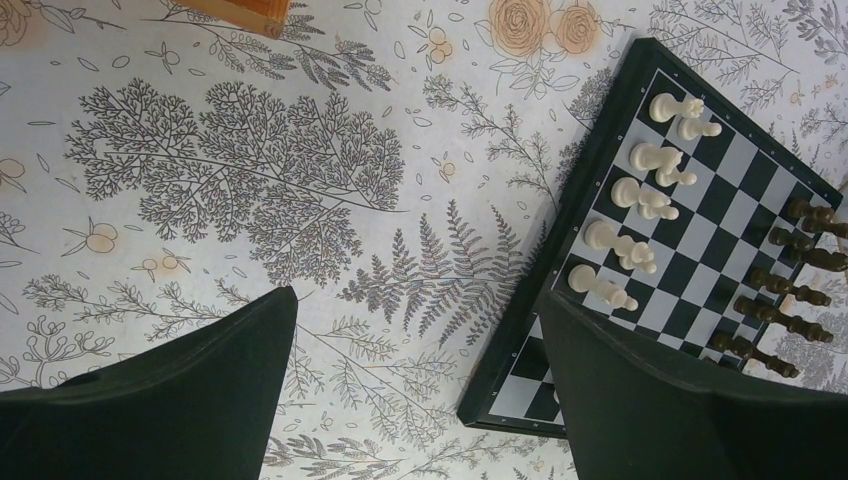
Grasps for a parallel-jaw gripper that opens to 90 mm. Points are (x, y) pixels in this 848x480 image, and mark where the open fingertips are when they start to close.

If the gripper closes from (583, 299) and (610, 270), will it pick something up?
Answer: Yes

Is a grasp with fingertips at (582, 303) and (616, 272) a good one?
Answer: Yes

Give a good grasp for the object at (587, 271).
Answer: [[582, 305], [610, 266]]

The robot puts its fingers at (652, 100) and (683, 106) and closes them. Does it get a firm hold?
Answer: Yes

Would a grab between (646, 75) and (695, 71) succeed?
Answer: No

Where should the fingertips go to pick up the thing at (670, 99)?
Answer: [[648, 122], [683, 92]]

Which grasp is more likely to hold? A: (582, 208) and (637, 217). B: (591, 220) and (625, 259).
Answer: B

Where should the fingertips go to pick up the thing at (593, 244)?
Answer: [[592, 256], [625, 223]]

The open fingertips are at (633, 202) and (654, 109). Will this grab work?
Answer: No

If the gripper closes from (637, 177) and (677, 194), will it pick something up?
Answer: No

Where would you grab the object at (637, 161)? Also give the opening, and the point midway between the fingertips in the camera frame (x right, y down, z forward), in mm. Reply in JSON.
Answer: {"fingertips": [[614, 154], [677, 142]], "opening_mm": 52, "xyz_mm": [141, -61, 272]}

